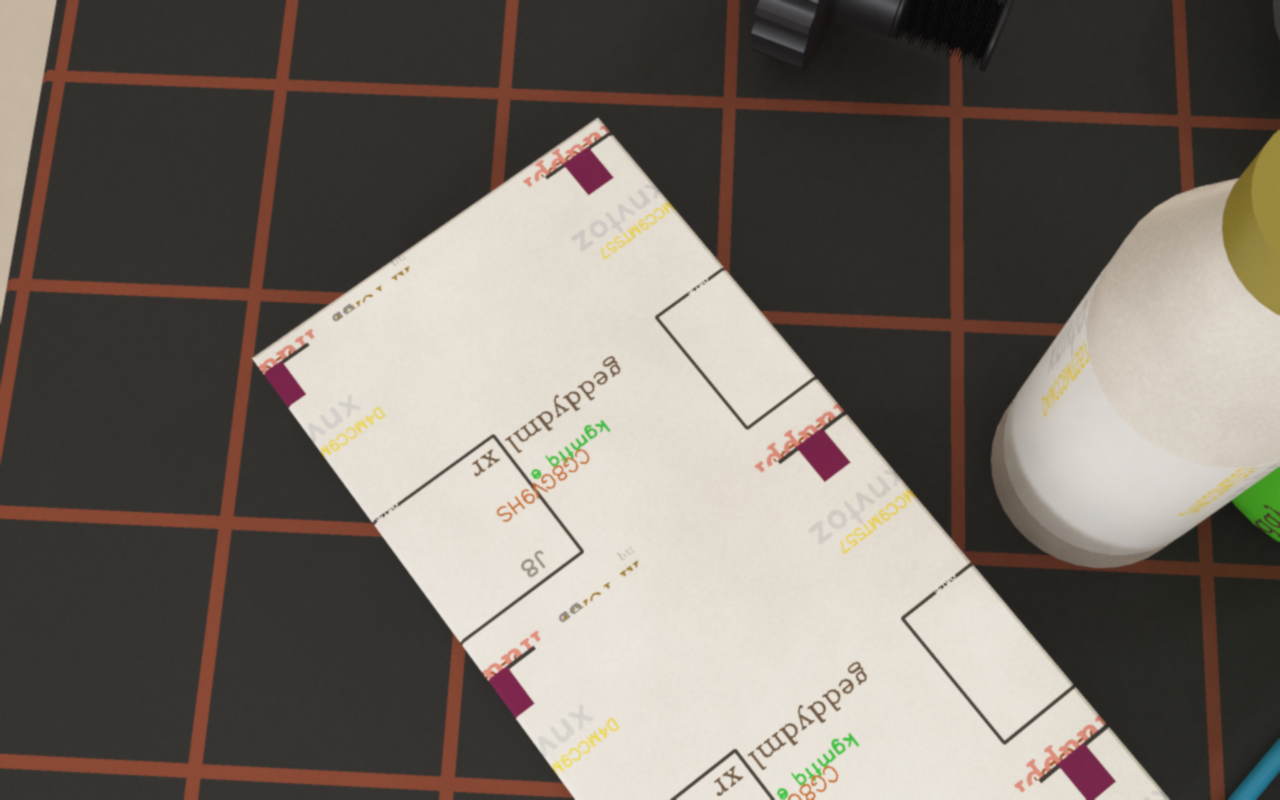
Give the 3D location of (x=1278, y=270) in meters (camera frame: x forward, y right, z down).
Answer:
(0.236, 0.091, -0.018)

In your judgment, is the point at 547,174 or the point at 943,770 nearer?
the point at 943,770

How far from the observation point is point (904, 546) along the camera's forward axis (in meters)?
0.334

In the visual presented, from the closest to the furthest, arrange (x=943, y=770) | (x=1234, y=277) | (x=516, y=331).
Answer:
(x=1234, y=277)
(x=943, y=770)
(x=516, y=331)

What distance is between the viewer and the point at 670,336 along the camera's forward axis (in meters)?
0.347

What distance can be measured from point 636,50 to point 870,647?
16.7 cm

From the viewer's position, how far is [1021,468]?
35.3cm

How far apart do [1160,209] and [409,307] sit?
0.154 metres

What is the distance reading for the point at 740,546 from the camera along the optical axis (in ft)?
1.096

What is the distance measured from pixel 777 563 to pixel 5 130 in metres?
1.077

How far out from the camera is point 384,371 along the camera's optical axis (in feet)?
1.135

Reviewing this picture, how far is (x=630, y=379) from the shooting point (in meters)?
0.345

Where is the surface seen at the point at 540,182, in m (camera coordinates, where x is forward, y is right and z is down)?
(0.358, -0.022, -0.047)

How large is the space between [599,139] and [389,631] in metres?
0.119

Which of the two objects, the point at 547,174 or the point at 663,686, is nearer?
the point at 663,686

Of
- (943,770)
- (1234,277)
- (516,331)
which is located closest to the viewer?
(1234,277)

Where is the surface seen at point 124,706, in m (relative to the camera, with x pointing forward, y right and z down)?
(0.367, -0.115, 0.068)

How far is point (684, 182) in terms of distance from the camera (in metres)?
0.402

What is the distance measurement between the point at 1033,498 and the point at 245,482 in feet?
0.583

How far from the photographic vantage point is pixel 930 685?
1.068 feet

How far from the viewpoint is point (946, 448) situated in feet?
1.252

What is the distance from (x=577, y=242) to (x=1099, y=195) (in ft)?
0.438

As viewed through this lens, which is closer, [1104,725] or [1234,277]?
[1234,277]
